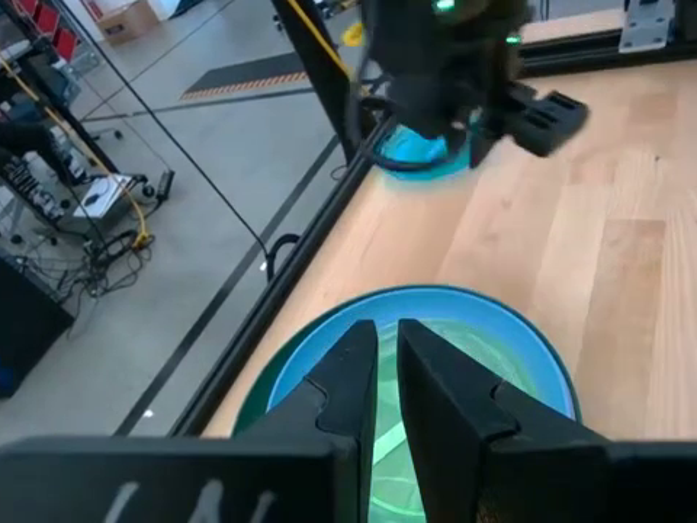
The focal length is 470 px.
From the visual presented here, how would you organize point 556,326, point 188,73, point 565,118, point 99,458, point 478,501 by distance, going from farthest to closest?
point 188,73 > point 556,326 > point 565,118 > point 478,501 > point 99,458

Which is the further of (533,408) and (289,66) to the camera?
(289,66)

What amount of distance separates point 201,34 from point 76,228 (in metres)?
3.382

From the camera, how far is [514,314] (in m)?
0.333

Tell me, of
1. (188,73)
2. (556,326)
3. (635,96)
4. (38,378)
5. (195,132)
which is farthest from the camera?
(188,73)

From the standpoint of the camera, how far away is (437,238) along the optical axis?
0.513m

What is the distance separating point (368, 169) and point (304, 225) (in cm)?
159.7

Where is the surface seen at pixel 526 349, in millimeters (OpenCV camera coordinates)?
(119, 59, 315)

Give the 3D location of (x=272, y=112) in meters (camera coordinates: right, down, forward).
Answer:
(-0.546, -1.061, 3.360)

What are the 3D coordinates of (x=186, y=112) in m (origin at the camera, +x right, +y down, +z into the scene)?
(-1.387, -1.273, 4.011)

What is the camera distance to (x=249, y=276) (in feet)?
6.987

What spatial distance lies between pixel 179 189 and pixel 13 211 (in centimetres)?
132.1

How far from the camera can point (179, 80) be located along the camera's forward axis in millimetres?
4638

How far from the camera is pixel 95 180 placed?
320.7 cm

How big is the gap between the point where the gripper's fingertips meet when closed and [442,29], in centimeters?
24.6

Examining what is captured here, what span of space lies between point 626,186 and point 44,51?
296.9 cm

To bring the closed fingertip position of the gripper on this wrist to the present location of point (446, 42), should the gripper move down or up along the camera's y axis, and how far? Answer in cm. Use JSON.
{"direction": "up", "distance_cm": 15.9}

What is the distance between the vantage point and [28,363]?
2.226 m

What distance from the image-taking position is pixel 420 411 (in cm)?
8.5

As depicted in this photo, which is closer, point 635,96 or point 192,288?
point 635,96

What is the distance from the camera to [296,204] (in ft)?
7.822

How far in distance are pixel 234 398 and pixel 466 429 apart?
1.399ft

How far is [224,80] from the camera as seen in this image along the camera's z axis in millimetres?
4144

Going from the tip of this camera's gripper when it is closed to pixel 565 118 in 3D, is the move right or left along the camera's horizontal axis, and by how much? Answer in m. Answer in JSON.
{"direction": "right", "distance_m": 0.145}

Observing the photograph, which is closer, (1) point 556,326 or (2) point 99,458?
(2) point 99,458

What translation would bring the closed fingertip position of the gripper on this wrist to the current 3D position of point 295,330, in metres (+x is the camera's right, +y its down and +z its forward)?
(-0.064, 0.051, 0.376)

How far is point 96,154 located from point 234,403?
3.107 m
